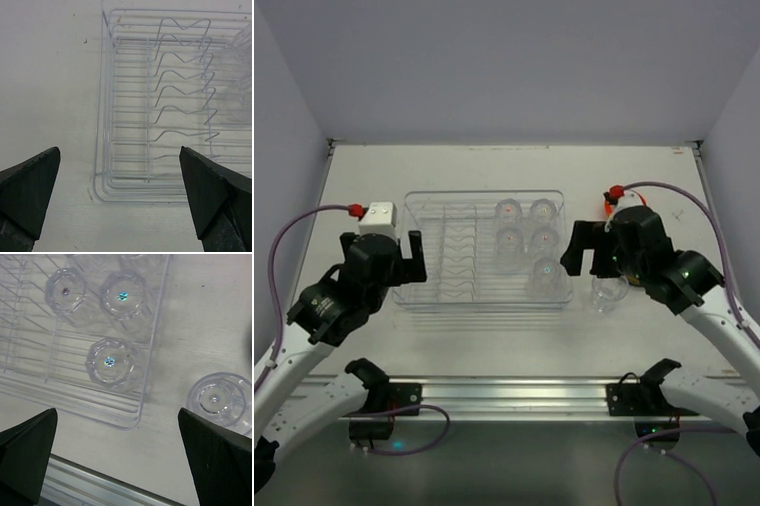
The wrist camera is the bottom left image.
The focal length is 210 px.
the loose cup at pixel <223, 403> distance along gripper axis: 0.102 m
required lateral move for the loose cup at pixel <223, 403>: right
